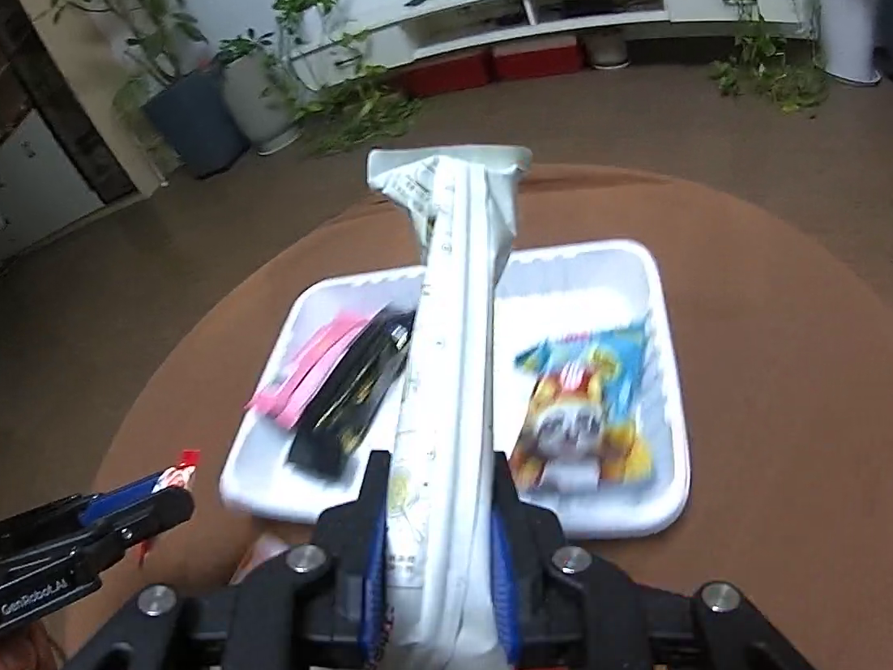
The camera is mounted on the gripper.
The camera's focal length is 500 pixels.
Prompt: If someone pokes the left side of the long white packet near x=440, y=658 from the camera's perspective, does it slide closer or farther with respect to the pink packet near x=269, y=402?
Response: Farther.

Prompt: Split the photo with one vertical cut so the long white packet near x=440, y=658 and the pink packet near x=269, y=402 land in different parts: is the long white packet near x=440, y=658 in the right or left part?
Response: Right.

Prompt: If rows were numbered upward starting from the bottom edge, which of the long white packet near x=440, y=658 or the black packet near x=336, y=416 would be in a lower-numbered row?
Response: The long white packet.

